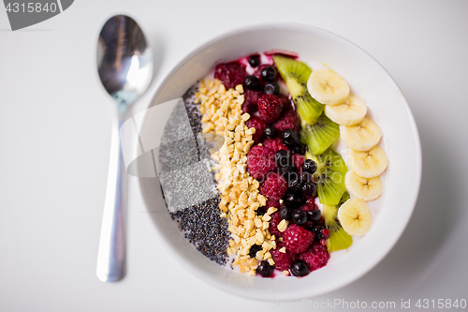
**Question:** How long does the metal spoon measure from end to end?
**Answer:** Roughly 7.1 inches.

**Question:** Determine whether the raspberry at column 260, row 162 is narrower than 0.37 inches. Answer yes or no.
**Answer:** No.

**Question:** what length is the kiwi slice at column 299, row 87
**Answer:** Roughly 1.8 inches.

